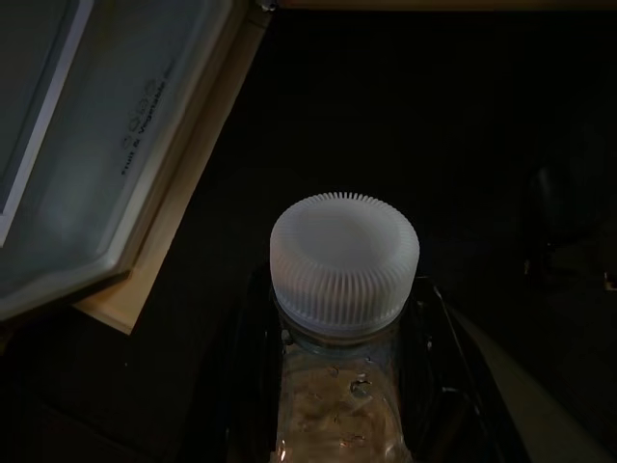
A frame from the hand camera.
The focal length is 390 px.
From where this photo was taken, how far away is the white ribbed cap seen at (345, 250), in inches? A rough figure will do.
3 in

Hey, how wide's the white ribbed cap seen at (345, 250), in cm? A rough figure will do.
3 cm

